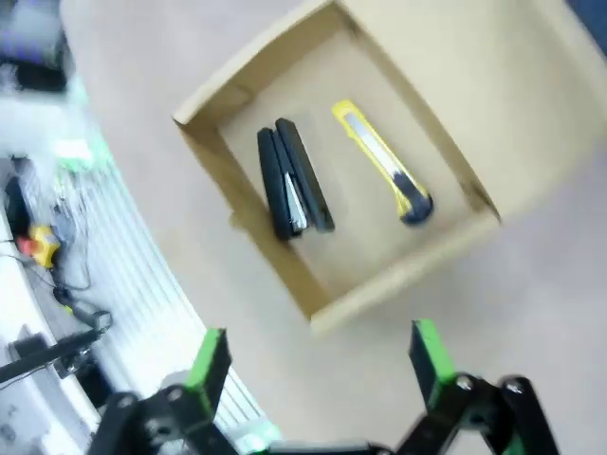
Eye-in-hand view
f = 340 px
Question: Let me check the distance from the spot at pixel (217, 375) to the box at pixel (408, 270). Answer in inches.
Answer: ~6.9 inches

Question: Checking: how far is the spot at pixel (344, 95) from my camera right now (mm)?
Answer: ~329 millimeters

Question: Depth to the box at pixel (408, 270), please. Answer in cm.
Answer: ~25.0 centimeters

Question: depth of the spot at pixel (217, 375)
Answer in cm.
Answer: ~11.5 centimeters

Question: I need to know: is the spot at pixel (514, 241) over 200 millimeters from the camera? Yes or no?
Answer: yes

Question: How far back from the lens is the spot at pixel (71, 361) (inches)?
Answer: ~25.7 inches

